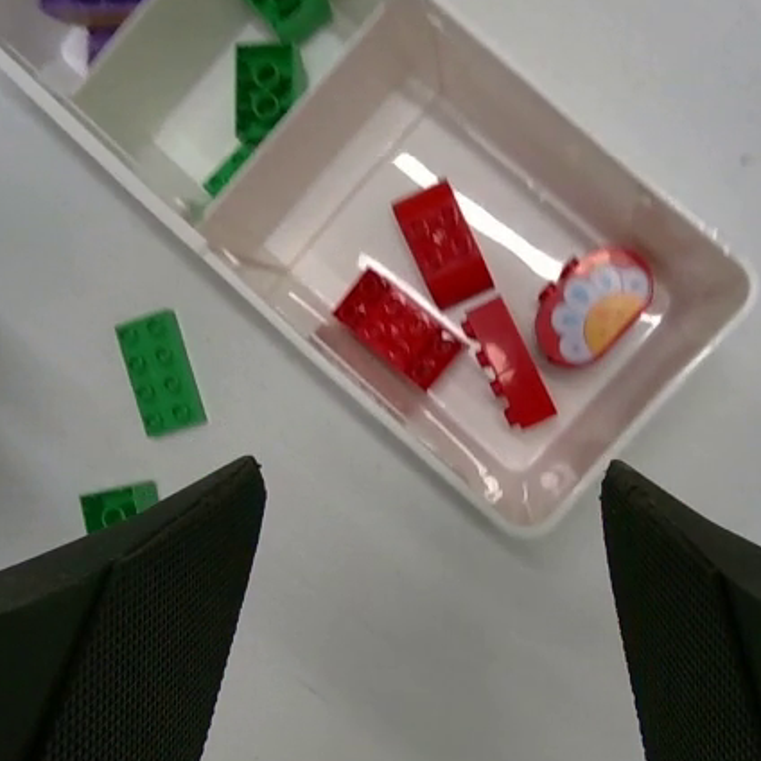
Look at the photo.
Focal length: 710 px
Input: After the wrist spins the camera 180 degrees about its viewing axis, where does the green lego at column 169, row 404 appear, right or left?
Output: Right.
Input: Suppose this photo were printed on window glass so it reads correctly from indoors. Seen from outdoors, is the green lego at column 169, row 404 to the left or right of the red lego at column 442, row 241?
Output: Right.
